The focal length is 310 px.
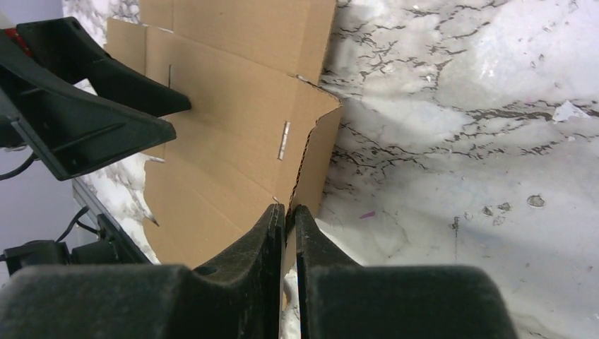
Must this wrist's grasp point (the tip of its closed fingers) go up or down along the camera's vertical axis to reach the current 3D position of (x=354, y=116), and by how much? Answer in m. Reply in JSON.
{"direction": "up", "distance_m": 0.051}

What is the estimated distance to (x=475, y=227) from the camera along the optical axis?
0.15 metres

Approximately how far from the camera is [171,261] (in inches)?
15.21

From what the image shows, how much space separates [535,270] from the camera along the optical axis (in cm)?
13.3

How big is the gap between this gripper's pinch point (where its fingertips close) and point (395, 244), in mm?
70

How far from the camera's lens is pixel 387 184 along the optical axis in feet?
0.57

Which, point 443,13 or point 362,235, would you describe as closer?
point 443,13

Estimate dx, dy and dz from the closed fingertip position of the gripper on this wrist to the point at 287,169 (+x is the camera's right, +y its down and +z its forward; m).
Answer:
(-0.005, -0.020, 0.075)

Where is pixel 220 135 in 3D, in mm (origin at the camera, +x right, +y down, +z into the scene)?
(-72, -32, 273)

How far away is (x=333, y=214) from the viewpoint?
8.02 inches

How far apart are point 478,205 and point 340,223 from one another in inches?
3.26

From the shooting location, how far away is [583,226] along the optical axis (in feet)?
0.40

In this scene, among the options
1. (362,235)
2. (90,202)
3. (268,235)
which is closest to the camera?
(268,235)

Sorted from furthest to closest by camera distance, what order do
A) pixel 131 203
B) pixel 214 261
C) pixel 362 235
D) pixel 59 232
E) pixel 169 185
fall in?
pixel 59 232 → pixel 131 203 → pixel 169 185 → pixel 362 235 → pixel 214 261

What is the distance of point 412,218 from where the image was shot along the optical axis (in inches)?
6.61

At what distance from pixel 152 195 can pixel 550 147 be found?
0.40 meters

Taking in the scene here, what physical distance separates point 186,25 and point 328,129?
0.20 metres

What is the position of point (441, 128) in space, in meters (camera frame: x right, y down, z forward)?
(0.069, -0.021, 0.150)

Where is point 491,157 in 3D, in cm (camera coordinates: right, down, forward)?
(8.6, -0.6, 13.8)

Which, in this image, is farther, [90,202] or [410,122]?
[90,202]

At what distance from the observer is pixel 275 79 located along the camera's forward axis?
0.22 meters

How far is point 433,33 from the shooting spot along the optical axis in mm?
146

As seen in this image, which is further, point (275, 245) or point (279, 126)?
point (279, 126)

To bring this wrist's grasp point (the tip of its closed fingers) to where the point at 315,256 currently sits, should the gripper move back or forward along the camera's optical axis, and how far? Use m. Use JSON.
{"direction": "back", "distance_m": 0.068}

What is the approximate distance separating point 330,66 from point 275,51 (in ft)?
0.16

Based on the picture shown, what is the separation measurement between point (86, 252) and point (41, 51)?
36.4 cm

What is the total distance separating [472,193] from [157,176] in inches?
13.67
